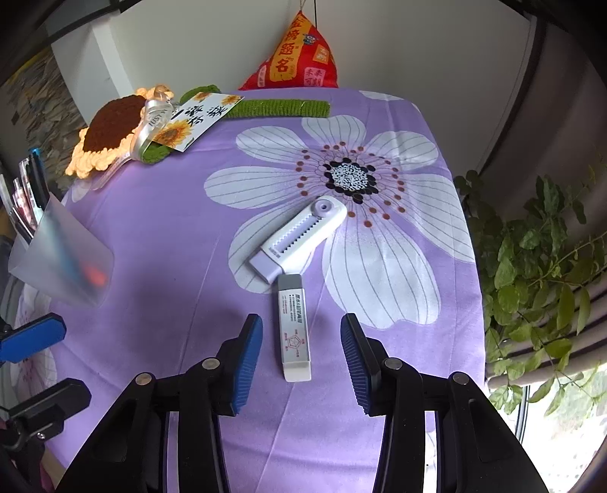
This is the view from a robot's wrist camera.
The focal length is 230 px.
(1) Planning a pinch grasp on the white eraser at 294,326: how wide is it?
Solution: About 1.7 cm across.
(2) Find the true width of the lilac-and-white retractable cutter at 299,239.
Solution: Around 2.7 cm across.
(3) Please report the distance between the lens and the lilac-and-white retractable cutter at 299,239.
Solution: Its depth is about 15.4 cm.
